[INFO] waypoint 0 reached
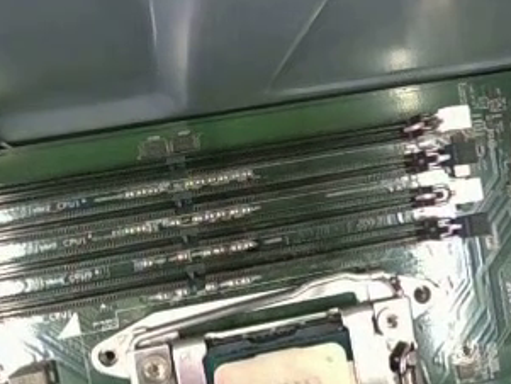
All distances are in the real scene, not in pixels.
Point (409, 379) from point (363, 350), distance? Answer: The distance of point (409, 379) from point (363, 350) is about 17 mm.
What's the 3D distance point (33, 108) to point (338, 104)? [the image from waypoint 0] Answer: Taking depth into account, point (33, 108) and point (338, 104) are 85 mm apart.
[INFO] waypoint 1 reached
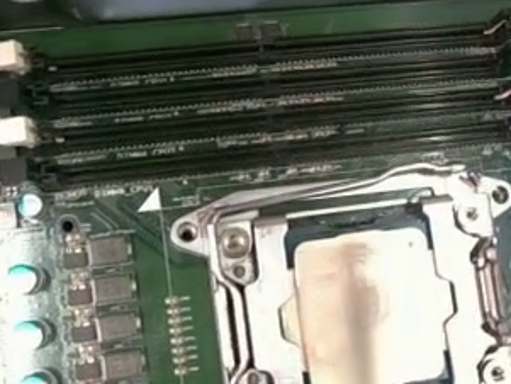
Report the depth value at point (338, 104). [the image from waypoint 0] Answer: The scene depth at point (338, 104) is 199 mm.
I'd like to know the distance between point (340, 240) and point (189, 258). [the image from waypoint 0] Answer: Between point (340, 240) and point (189, 258), the distance is 44 mm.
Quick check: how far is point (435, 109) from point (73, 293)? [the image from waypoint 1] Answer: The 3D distance between point (435, 109) and point (73, 293) comes to 117 mm.
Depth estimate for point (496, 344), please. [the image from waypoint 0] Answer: Point (496, 344) appears at a camera distance of 204 mm.
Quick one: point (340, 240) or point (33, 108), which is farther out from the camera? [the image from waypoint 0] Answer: Comparing point (33, 108) with point (340, 240), the object at greater depth is point (340, 240).
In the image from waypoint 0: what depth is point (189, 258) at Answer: Point (189, 258) appears at a camera distance of 193 mm.
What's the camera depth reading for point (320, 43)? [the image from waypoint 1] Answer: Point (320, 43) sits 200 mm from the camera.
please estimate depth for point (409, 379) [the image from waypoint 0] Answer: The estimated depth of point (409, 379) from the camera is 194 mm.
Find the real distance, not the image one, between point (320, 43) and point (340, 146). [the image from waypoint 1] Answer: Point (320, 43) and point (340, 146) sit about 31 mm from each other.
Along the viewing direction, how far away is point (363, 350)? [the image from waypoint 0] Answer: The camera is separated from point (363, 350) by 192 mm.
